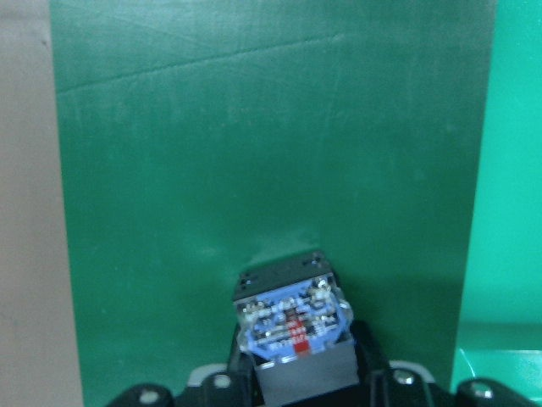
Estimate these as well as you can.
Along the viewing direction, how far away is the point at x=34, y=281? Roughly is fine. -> 0.23 m.
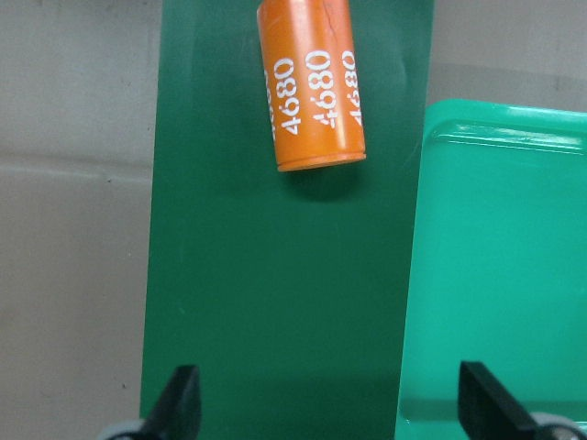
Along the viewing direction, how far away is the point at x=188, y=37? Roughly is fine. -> 0.22 m.
